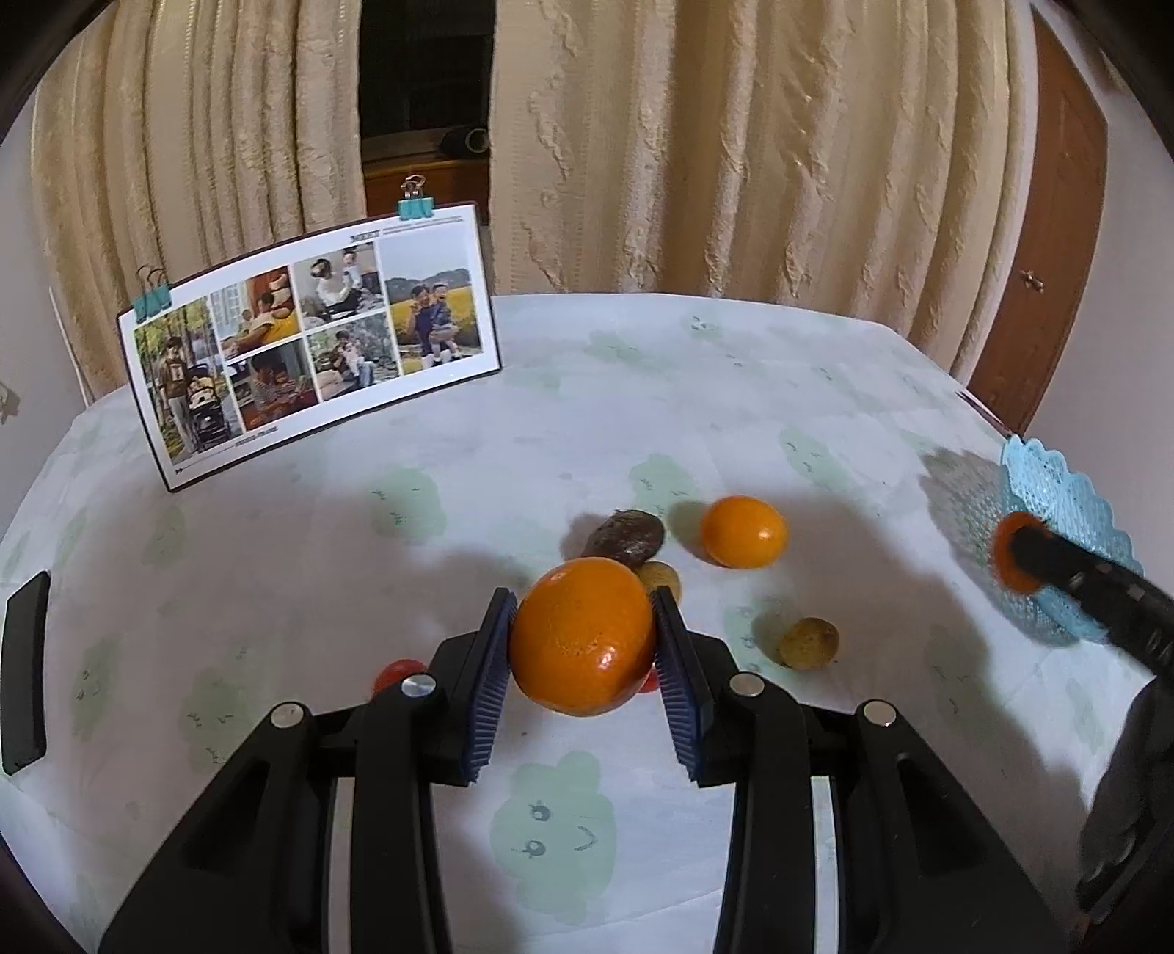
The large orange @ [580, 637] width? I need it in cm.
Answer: around 3.3 centimeters
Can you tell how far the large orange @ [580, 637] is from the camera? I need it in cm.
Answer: around 9.4 centimeters
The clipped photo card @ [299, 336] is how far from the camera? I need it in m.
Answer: around 0.261 meters
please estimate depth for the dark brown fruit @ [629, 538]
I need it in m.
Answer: around 0.197 meters
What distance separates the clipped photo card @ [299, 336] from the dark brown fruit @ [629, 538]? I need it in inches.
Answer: around 10.3 inches
